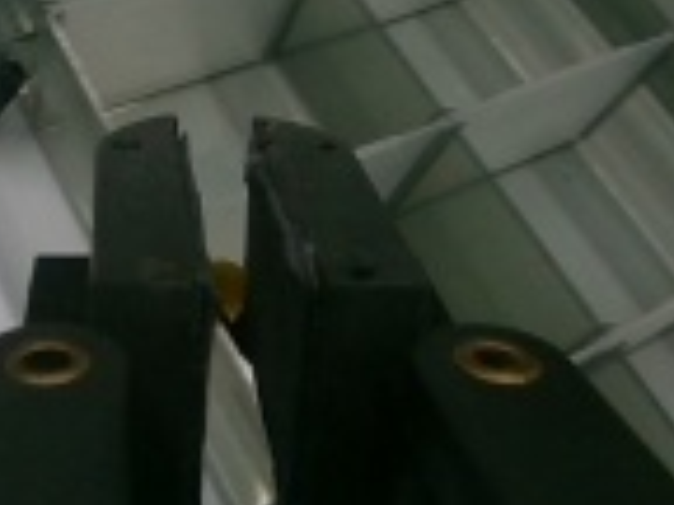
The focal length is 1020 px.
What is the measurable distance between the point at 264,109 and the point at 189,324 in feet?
0.54

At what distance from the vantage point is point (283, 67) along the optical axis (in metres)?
0.24

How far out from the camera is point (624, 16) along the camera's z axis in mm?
241

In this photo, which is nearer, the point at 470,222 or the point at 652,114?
the point at 470,222

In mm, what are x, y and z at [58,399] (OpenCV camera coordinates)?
(-18, 10, 65)

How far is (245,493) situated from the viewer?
6.50 inches

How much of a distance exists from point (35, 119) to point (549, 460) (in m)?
0.16

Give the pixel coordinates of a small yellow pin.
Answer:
(227, 282)

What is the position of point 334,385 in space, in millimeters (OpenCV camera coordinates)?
(-1, 10, 79)

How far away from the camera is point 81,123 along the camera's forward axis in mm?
180

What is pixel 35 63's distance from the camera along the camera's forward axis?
0.612 feet

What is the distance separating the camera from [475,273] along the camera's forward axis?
0.21m

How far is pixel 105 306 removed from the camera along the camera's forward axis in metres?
0.07

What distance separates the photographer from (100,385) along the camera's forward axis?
0.07 meters

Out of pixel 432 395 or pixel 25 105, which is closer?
pixel 432 395

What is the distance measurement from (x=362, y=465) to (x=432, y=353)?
12 mm

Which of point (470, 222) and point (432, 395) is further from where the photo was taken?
point (470, 222)
